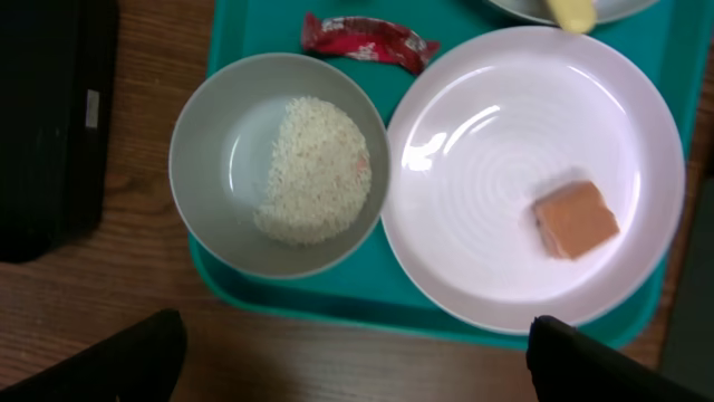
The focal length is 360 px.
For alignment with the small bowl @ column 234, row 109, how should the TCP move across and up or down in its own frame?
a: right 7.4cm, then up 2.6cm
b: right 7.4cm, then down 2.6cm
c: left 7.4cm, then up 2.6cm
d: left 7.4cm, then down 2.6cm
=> c
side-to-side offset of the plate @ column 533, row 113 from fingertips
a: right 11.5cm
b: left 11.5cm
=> a
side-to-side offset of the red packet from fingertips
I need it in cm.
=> right 0.4cm
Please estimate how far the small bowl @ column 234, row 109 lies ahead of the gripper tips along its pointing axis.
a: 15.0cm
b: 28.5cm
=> a
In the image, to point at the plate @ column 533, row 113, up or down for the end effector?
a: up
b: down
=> a
